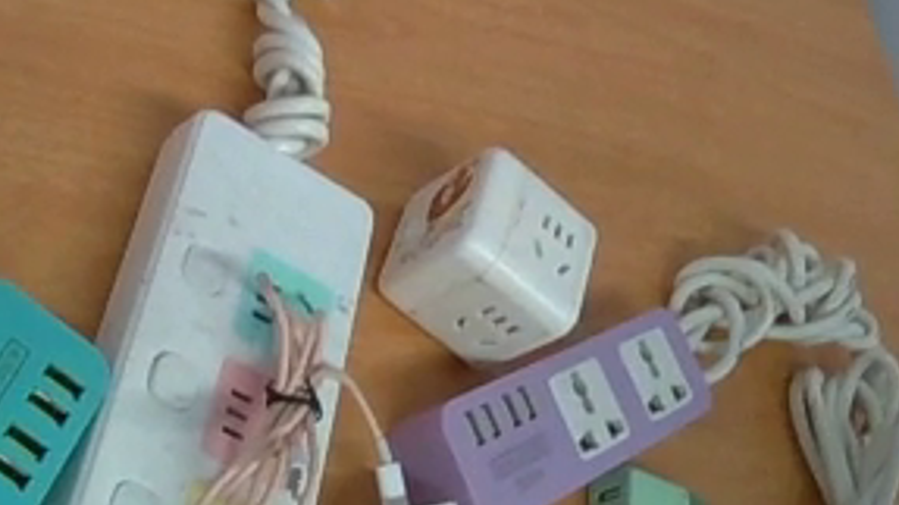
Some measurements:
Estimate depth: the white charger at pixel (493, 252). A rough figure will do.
Somewhere near 44 centimeters.

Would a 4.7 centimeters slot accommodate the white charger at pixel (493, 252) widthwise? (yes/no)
No

